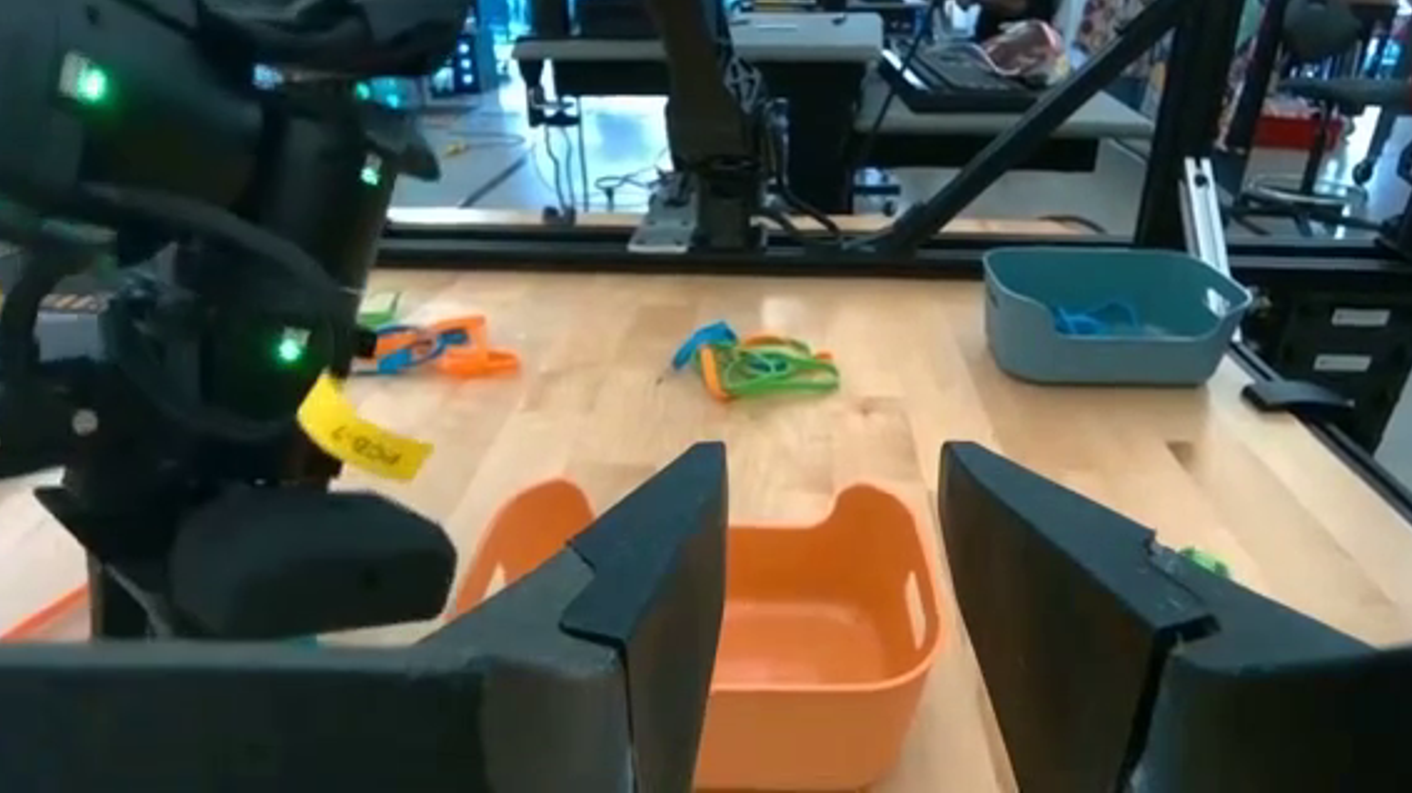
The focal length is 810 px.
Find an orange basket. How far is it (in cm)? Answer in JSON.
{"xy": [831, 607], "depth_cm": 32.7}
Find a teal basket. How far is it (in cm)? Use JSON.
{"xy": [1101, 315], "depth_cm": 57.5}
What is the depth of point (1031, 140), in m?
0.640
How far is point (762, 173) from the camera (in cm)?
66.3
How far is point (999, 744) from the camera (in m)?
0.277
